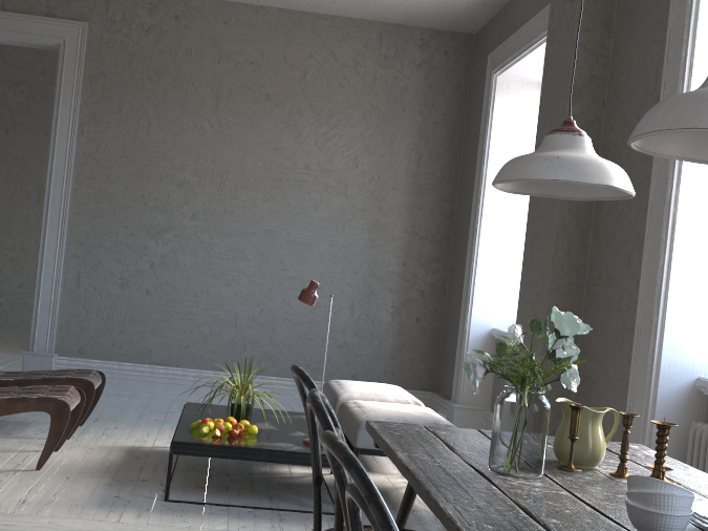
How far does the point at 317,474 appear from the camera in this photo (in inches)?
102

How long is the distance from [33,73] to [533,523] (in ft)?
29.6

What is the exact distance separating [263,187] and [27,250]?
3.39 metres

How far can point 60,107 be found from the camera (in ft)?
24.2

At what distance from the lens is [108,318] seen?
7.45 meters

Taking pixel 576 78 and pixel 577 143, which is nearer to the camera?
pixel 577 143

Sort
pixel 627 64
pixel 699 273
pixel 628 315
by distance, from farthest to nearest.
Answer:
pixel 627 64 > pixel 628 315 > pixel 699 273

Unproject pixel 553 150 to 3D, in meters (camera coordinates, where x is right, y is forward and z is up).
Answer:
(0.52, 2.47, 0.30)

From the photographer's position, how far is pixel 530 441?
7.18 feet

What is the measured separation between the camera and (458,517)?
5.77 ft

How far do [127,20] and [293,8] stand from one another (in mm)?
1342

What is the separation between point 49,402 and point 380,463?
2183mm

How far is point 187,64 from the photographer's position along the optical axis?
24.7ft

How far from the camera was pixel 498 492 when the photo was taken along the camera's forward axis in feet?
6.63

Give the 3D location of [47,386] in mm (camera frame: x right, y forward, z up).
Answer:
(-1733, 5192, -685)

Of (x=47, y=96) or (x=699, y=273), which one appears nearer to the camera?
(x=699, y=273)

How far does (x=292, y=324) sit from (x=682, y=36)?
4377 millimetres

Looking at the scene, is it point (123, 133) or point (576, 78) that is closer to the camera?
point (576, 78)

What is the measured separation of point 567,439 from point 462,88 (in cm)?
573

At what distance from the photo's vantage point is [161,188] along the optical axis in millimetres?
7501

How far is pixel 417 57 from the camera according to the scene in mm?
7776

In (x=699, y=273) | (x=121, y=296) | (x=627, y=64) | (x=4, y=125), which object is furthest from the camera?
(x=4, y=125)

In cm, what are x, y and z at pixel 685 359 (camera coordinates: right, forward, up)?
(137, 389, -39)
